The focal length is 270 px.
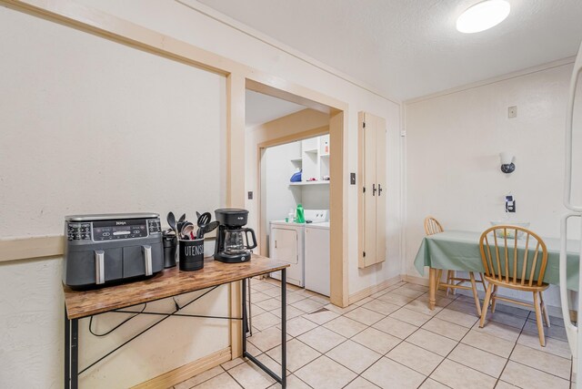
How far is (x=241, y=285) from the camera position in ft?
6.61

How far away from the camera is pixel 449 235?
9.17ft

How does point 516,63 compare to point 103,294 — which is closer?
point 103,294

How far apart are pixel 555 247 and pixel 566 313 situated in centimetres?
124

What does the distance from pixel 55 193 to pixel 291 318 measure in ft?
6.86

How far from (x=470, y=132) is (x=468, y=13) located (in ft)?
5.35

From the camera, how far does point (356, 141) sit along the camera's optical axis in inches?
117

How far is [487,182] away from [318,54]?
2.33 metres

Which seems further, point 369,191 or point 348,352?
point 369,191

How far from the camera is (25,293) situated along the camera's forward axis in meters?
1.26

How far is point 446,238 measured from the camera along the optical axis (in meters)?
2.63

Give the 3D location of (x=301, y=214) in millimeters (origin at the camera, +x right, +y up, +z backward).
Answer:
(144, -275, -3691)

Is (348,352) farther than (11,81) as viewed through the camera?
Yes

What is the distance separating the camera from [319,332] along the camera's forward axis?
91.2 inches

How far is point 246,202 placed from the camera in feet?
13.9

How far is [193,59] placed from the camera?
5.65 ft

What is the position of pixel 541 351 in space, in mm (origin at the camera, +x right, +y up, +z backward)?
(1870, -1168, -2004)

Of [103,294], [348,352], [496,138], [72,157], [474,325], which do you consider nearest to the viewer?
[103,294]

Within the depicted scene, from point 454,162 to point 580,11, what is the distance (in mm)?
1655

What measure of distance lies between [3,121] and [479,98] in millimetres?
3996

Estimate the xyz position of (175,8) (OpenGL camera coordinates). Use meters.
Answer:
(-0.73, 1.16, -1.68)

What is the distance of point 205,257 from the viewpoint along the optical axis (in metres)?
1.78

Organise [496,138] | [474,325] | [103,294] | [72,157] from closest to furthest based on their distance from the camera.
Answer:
[103,294] < [72,157] < [474,325] < [496,138]
